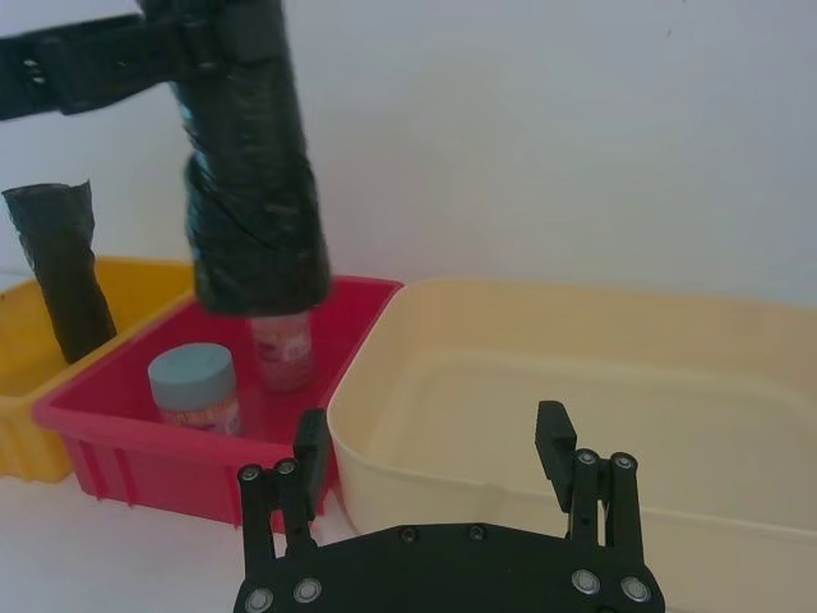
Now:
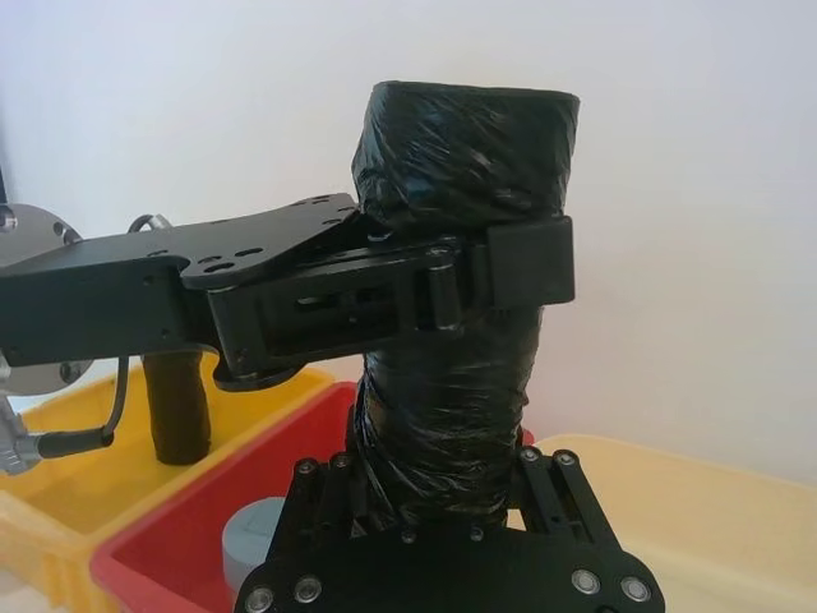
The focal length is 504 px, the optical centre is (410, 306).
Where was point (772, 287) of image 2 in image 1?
[574, 136]
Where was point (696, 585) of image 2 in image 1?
[534, 370]
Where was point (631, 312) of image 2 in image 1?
[474, 171]
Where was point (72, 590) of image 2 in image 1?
[15, 452]
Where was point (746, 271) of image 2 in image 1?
[554, 124]
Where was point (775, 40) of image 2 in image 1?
out of view
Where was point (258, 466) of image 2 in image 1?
[169, 339]
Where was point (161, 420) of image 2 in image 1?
[64, 324]
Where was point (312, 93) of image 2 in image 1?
out of view
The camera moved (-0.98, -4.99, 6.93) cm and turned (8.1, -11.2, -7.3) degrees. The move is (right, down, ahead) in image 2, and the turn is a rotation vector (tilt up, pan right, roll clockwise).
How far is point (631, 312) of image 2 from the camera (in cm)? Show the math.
In image 1: (474, 171)
Lens distortion: small
Without the rotation = (474, 171) rotated by (-8.1, 11.2, 7.3) degrees = (588, 256)
Disparity in y = 256 - 312 = -56 px
Pixels from centre = 256 - 306 = -50 px
Depth = (focal length * move down - pixels from centre * move ahead) / disparity = (504 * (-4.99) - (-50) * 6.93) / (-56) = (-2514.96 - (-346.5)) / (-56) = -2168.46 / (-56) = 38.7 cm
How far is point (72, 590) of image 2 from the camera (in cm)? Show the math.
In image 1: (15, 452)
Lens distortion: small
Without the rotation = (15, 452) rotated by (-8.1, 11.2, 7.3) degrees = (125, 467)
Disparity in y = 467 - 590 = -123 px
Pixels from centre = 467 - 306 = 161 px
Depth = (focal length * move down - pixels from centre * move ahead) / disparity = (504 * (-4.99) - 161 * 6.93) / (-123) = (-2514.96 - 1115.73) / (-123) = -3630.69 / (-123) = 29.5 cm
